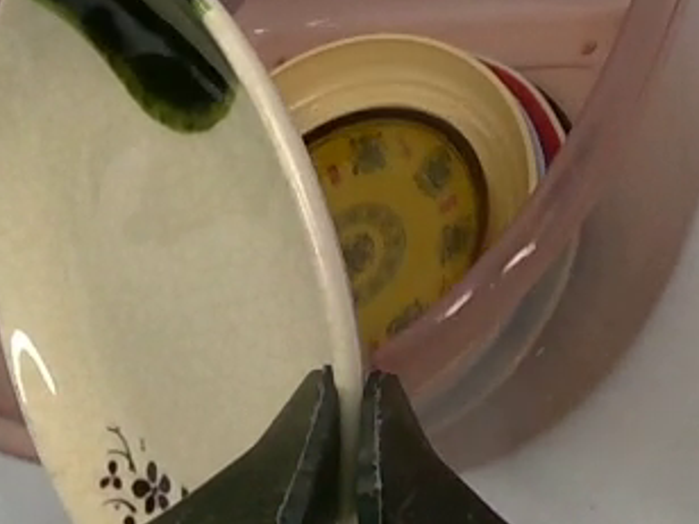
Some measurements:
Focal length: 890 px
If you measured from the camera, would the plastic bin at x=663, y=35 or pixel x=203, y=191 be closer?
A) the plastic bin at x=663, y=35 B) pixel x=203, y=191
B
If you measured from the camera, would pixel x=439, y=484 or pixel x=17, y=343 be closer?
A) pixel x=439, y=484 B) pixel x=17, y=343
A
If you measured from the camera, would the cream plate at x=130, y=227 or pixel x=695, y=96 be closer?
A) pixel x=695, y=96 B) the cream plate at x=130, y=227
B
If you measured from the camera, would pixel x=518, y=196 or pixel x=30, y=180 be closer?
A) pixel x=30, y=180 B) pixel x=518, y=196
A
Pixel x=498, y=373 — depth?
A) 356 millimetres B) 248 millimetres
A
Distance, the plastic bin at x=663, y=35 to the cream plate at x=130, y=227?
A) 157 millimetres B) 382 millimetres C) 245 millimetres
A
